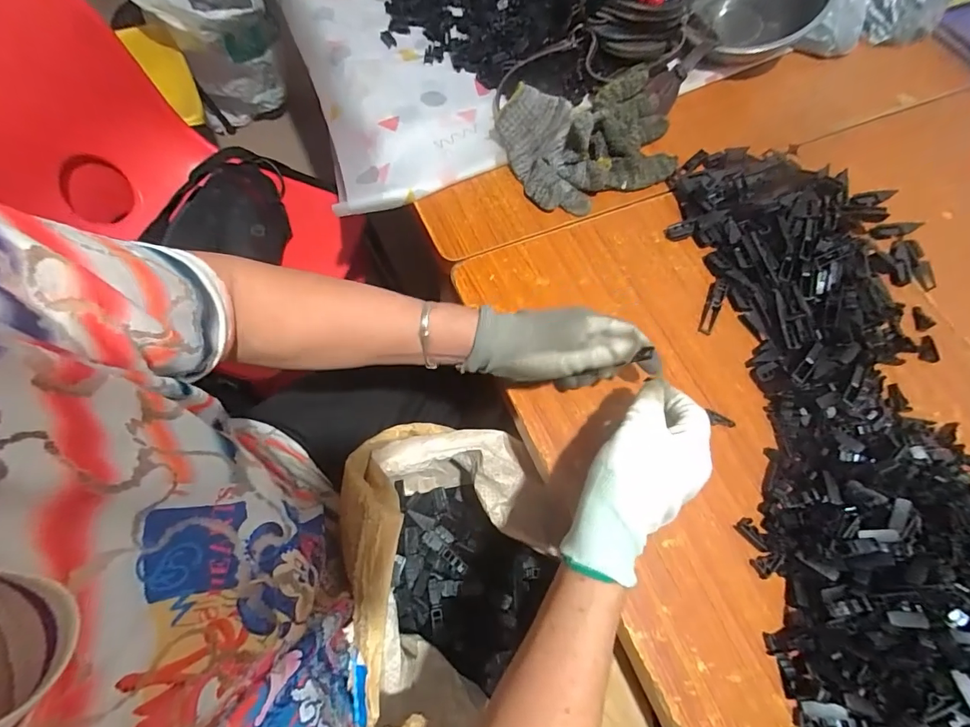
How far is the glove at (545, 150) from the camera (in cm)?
51.3
